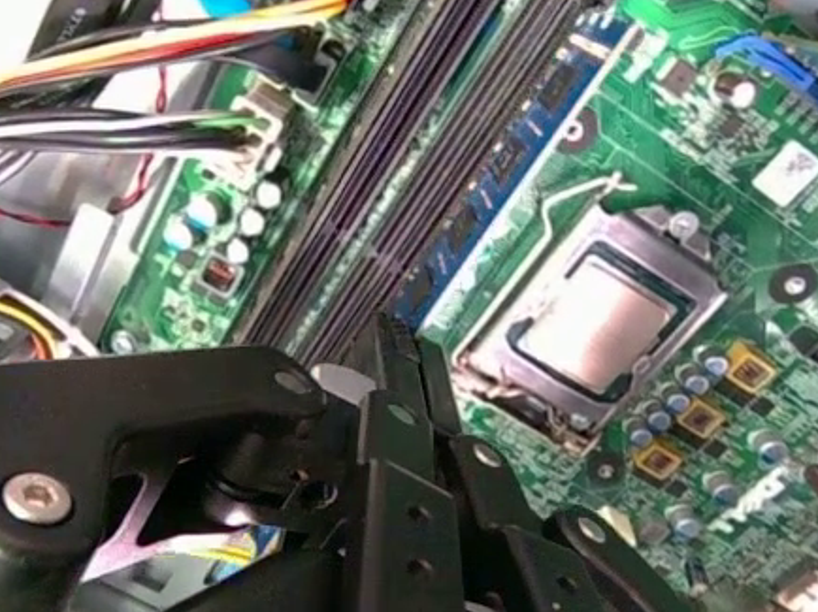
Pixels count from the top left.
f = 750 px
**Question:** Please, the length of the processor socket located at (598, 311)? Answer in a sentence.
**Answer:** End to end, the processor socket located at (598, 311) spans about 72 mm.

